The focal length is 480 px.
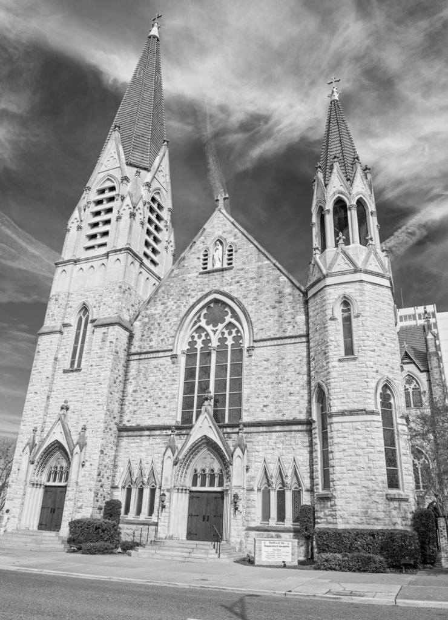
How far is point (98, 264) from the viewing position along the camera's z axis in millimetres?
26344

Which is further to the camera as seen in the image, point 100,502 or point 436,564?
point 100,502

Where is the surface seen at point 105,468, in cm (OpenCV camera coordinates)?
(-522, 694, 2125)

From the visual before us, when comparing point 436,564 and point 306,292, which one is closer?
point 436,564

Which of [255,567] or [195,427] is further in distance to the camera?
[195,427]

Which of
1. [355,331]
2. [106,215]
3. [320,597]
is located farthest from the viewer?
[106,215]

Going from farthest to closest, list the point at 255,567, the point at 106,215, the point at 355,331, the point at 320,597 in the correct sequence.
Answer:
the point at 106,215 > the point at 355,331 > the point at 255,567 > the point at 320,597

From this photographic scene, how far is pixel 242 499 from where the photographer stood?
18766 millimetres

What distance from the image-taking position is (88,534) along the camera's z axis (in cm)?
1883

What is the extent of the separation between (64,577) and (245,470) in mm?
8997

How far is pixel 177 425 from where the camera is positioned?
21406mm

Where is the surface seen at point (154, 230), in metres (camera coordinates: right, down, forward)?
(-4.22, -4.81, 29.47)

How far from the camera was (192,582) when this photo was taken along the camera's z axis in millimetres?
11227

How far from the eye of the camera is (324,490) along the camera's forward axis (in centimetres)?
1731

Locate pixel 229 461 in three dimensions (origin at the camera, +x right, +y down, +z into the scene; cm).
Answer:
(21, 606, 1942)

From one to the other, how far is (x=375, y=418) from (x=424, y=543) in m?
4.21

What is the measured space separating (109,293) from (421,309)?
6295 cm

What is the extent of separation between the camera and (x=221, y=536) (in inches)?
739

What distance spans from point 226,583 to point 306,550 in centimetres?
701

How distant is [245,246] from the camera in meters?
24.4

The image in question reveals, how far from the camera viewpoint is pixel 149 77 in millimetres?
35969

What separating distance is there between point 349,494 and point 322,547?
6.28 feet

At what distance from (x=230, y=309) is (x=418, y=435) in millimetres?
9808
